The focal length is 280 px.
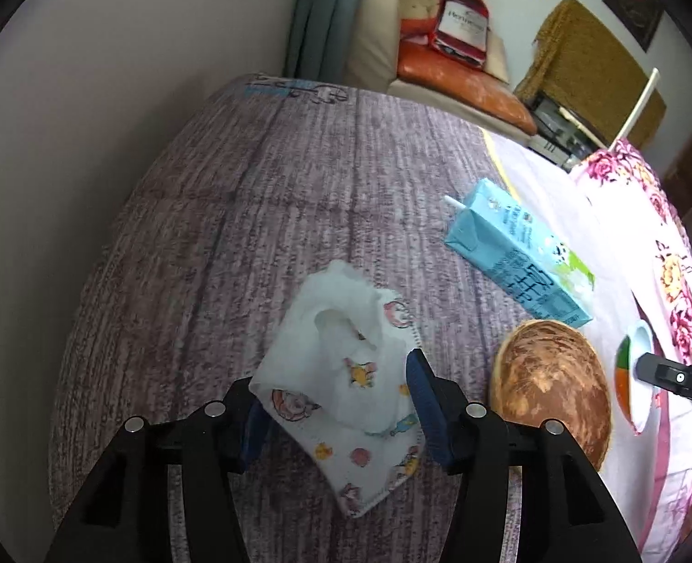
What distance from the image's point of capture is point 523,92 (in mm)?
1112

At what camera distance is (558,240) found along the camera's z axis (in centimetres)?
16.7

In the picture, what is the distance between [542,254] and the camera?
0.156 metres

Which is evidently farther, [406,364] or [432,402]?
[406,364]

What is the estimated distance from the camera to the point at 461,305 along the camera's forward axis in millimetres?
165

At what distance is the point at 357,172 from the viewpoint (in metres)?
0.205

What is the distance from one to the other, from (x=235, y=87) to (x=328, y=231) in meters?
0.240

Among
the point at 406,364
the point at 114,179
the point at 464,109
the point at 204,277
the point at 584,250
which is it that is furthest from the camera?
the point at 464,109

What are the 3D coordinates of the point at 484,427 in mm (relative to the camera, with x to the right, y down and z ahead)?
(39, 41, 65)

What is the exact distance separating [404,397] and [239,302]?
0.301 ft

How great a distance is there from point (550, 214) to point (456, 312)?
0.721ft

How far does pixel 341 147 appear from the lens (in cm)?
21.9

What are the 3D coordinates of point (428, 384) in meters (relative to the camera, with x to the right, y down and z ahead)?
(0.029, 0.035, 0.091)

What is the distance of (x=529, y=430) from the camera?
2.60 inches

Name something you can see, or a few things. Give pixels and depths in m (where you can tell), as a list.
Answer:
- purple-grey bed cover (259,208): 0.168 m
- floral pink cloth (664,263)
- brown coconut shell (553,383): 0.143 m
- orange cushion (462,79): 0.797 m

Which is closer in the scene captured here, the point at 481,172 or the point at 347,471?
the point at 347,471

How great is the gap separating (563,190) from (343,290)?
40.5cm

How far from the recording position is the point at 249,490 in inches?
3.71
